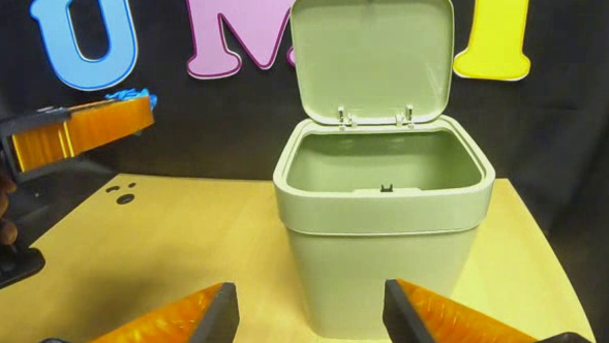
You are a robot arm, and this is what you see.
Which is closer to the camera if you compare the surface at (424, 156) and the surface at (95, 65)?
the surface at (424, 156)
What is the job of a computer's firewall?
A firewall monitors network traffic and blocks connections that its rules don't allow.
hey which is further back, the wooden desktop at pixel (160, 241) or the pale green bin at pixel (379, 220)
the wooden desktop
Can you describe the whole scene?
A pale green bin with its lid open stands on a light wooden table in front of a black backdrop with big colourful letters. Orange and black gripper fingers show at the bottom edge, and another orange gripper at the left has something blue at its tip.
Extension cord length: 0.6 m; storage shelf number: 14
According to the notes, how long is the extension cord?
0.6 m
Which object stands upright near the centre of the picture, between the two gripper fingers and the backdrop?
A pale green lidded bin
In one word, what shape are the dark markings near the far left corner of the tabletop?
Round
